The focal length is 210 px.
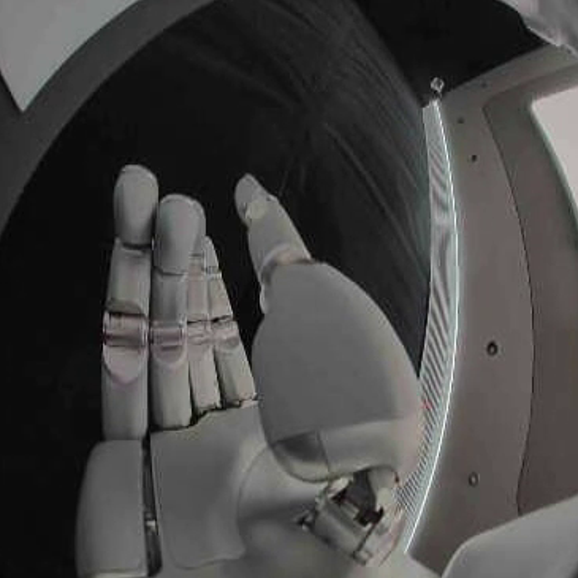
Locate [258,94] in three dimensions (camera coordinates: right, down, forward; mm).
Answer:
(-99, -615, 696)

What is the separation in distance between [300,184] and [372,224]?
19.86 inches

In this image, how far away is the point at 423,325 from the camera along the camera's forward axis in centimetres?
146.8

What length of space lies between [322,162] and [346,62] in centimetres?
88.4

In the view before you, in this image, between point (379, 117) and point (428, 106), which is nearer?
point (379, 117)

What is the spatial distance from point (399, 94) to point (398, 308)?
6.173 ft

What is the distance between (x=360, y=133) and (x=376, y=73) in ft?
2.998

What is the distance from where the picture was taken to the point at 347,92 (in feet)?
3.564

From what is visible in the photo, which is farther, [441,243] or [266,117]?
[441,243]

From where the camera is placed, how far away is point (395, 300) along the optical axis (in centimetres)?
118.7

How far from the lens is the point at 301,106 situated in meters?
0.833

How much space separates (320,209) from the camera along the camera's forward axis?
0.851m

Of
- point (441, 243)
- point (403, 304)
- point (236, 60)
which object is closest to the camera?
point (236, 60)

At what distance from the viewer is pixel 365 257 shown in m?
1.019

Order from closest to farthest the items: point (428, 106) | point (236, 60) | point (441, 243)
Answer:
point (236, 60) < point (441, 243) < point (428, 106)

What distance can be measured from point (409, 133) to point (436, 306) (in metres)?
1.309

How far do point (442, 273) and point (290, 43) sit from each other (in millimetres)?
1742

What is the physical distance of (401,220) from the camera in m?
1.322

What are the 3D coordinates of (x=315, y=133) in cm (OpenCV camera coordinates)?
(13.7, -56.2, 87.3)

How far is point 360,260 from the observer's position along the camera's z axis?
994mm

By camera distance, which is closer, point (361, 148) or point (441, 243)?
point (361, 148)

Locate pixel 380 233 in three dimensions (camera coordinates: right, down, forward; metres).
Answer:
(0.519, -0.243, 1.131)

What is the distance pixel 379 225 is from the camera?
112.7cm
